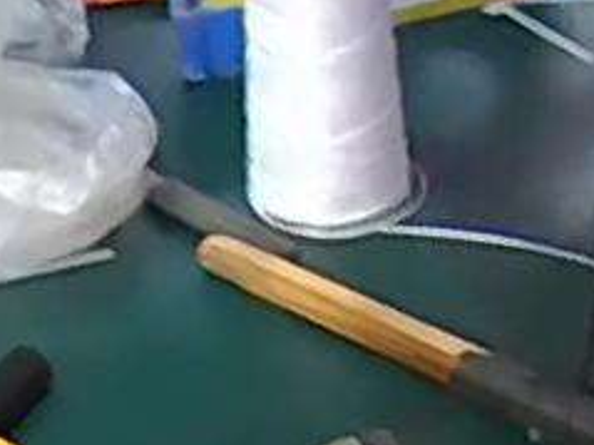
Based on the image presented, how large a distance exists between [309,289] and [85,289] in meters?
0.134

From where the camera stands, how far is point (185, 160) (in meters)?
1.111

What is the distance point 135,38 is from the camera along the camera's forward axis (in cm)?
110.9

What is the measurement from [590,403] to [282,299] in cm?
18.0

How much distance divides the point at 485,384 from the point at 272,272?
0.141 meters

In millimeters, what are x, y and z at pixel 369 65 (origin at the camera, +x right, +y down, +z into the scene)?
(40, -88, 860)

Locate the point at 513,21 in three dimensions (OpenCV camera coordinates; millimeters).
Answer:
(155, -145, 1110)

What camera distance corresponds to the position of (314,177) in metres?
0.865

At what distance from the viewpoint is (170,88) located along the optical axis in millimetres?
1090

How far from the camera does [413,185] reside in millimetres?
950

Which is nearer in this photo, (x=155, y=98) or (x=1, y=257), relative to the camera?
(x=1, y=257)

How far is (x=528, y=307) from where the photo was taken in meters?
0.877

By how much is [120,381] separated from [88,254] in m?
0.076

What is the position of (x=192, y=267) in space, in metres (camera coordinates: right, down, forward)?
(-0.059, 0.025, 0.860)

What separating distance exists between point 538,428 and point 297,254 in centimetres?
20.2

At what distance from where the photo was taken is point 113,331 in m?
0.848

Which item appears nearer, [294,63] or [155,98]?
[294,63]

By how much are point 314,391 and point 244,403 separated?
43 millimetres

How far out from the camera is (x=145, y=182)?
36.13 inches

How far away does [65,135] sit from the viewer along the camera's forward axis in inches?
36.83

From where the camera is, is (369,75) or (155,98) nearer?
(369,75)
